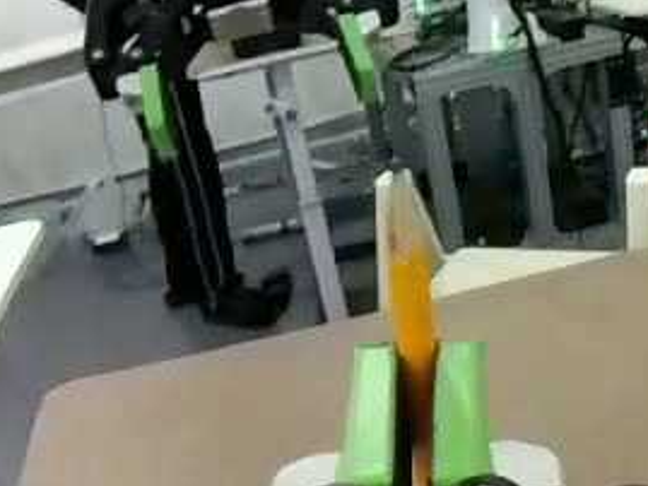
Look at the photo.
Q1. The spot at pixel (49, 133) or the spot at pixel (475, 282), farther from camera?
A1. spot at pixel (49, 133)

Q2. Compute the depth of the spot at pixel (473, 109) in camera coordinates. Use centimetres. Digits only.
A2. 295

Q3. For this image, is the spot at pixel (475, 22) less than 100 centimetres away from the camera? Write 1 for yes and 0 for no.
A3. 0

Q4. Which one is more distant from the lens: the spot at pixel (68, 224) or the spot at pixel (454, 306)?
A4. spot at pixel (68, 224)

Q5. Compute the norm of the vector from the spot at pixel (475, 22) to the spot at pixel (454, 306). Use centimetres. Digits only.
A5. 168

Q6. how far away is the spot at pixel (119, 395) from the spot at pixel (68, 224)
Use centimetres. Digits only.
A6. 328

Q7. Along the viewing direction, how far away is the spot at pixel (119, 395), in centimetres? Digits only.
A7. 77

